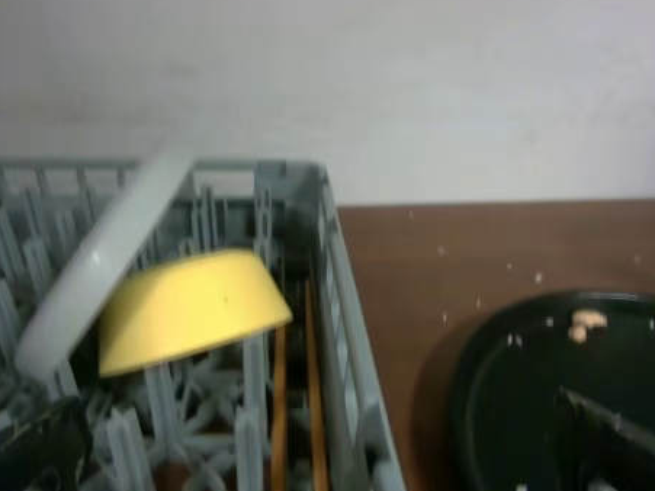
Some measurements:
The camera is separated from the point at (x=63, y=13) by 0.488 meters.
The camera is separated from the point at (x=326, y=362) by 0.318 meters.
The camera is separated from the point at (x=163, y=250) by 0.479 meters.
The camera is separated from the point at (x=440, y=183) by 0.651 meters.
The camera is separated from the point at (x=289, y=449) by 0.284 meters.
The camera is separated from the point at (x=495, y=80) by 0.596 meters.
